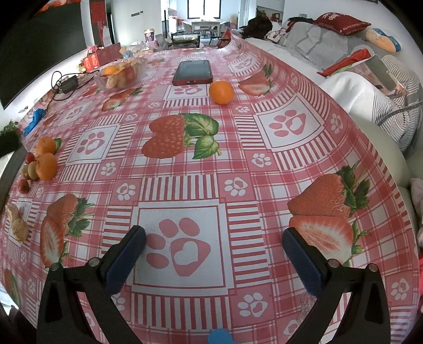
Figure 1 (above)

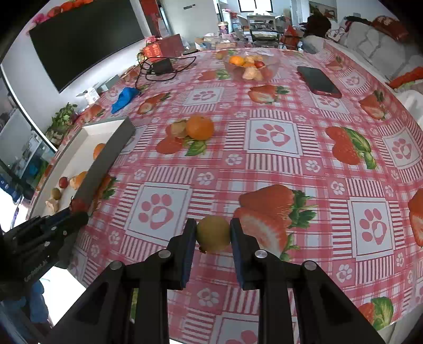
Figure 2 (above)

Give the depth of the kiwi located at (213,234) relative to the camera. From the viewpoint of this photo, the kiwi located at (213,234) is 10.6 centimetres away.
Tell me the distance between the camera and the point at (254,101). The distance between the camera and the point at (254,101) comes out to 25.4 centimetres.
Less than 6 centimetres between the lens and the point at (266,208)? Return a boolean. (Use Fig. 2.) False
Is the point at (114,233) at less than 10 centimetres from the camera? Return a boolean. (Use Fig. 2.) False
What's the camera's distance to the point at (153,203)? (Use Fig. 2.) Relative to the camera, the point at (153,203) sits at a depth of 18.1 centimetres.
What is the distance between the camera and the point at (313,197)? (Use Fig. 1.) Along the camera's viewing axis, the point at (313,197) is 11.9 centimetres out.
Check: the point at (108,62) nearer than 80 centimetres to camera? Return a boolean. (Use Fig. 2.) False
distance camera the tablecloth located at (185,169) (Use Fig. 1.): From where the picture was taken, the tablecloth located at (185,169) is about 14.6 centimetres away.
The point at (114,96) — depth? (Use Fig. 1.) The depth of the point at (114,96) is 24.6 centimetres.
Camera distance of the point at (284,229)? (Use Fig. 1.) Along the camera's viewing axis, the point at (284,229) is 11.2 centimetres out.
